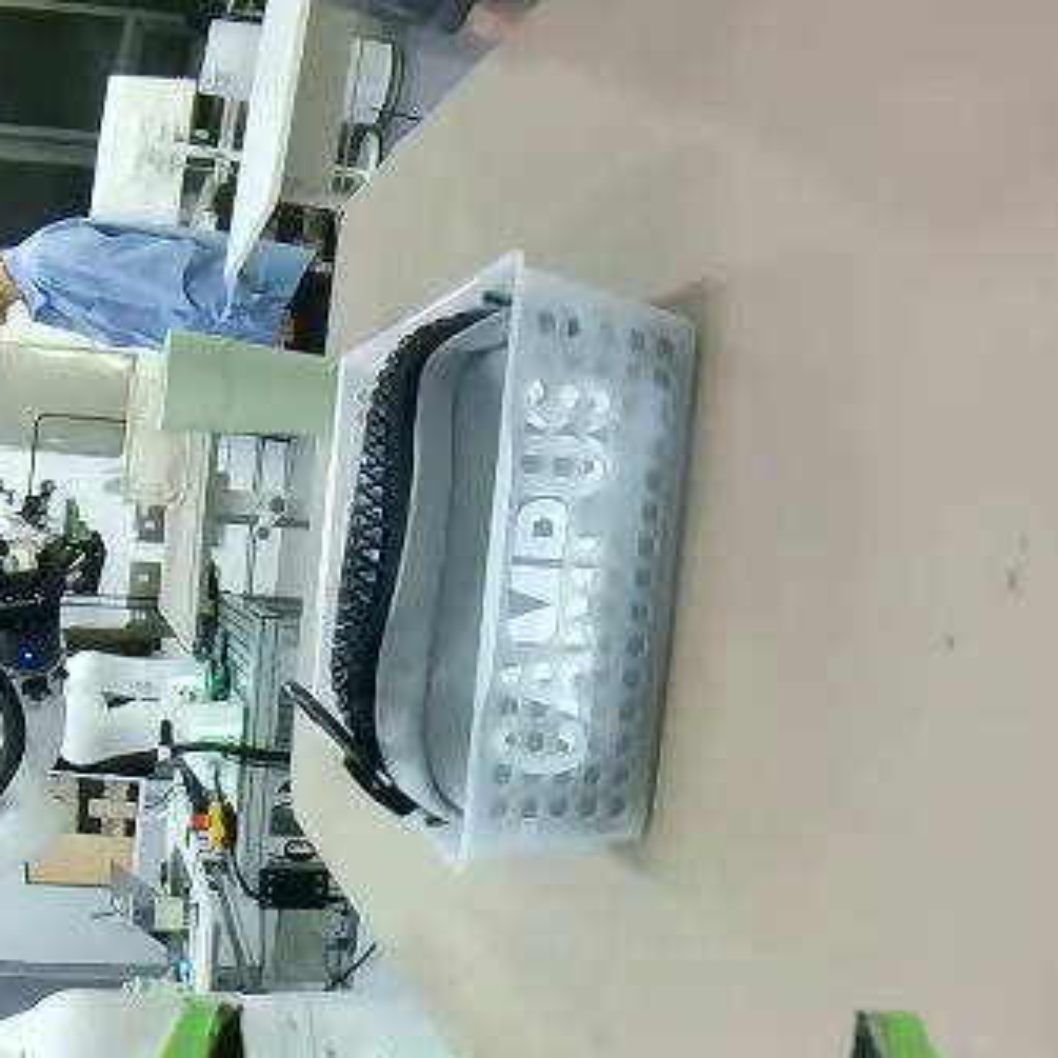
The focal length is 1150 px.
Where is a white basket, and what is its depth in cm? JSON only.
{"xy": [595, 421], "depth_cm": 38.7}
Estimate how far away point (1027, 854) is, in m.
0.25
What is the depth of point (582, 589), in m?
0.40
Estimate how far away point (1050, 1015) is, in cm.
23.9
